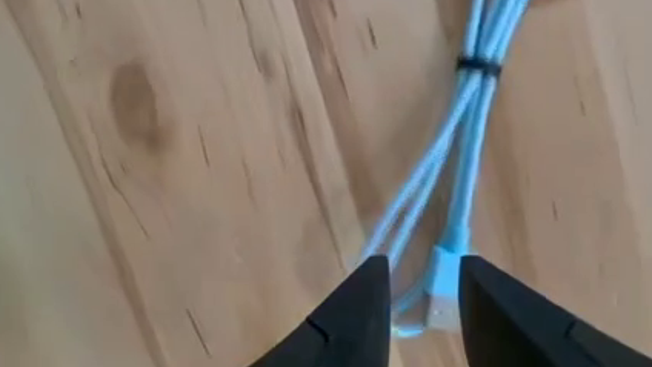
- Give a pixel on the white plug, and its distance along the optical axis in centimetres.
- (442, 281), 16.1 centimeters
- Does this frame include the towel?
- no
